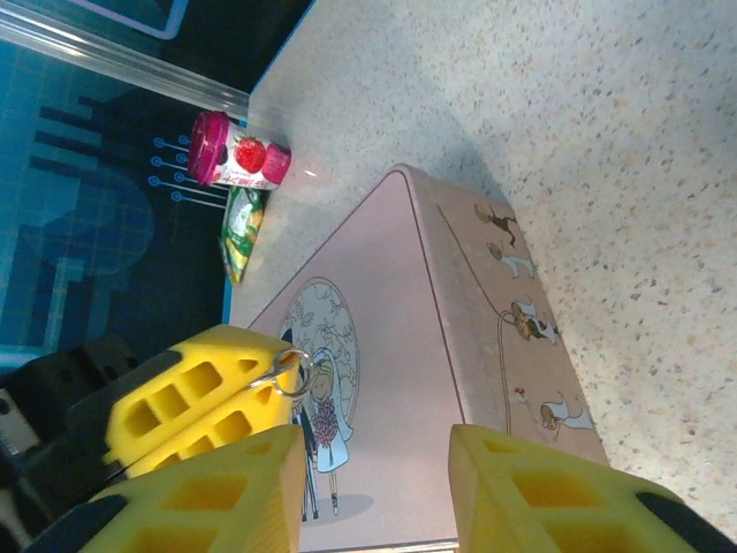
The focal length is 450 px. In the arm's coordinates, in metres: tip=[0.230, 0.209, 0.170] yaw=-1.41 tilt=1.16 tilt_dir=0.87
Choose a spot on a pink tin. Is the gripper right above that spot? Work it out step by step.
Pink tin: pixel (461, 300)
Spot straight below the gripper: (710, 435)
Gap right in the image ~ -0.057 m
Gap up in the image ~ 0.058 m
Image right, in the arm's axes = (cos(yaw), sin(yaw)) = (cos(-1.41), sin(-1.41)) = (0.160, -0.987)
Image up, in the arm's axes = (-sin(yaw), cos(yaw)) = (0.987, 0.160)
Move = gap right * image right + gap up * image up = -0.057 * (0.160, -0.987) + 0.058 * (0.987, 0.160) = (0.048, 0.066) m
Target = tip + move = (0.230, 0.209) + (0.048, 0.066) = (0.278, 0.275) m
Length of the move = sqrt(0.048**2 + 0.066**2) = 0.082 m
Lined up (within 0.02 m)? 0.082 >= 0.02, so no
